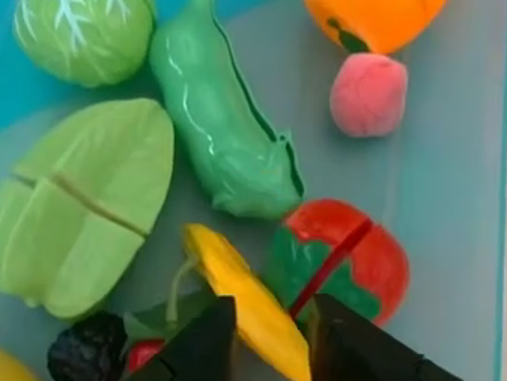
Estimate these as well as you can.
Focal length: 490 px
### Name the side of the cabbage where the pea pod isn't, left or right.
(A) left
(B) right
A

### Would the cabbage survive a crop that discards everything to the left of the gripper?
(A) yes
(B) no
B

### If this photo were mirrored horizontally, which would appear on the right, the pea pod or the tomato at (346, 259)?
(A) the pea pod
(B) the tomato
A

